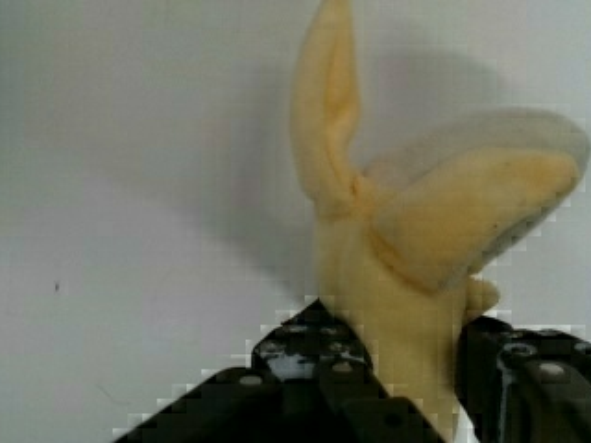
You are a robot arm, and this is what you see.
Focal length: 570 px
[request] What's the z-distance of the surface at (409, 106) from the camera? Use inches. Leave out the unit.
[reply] 7.7
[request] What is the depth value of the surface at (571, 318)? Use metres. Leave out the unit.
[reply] 0.198
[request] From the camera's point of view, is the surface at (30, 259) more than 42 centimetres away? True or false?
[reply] False.
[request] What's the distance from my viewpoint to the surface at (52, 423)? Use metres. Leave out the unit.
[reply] 0.186
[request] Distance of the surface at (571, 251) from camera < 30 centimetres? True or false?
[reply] True.
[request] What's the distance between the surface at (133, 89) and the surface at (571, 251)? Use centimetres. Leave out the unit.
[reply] 15.9
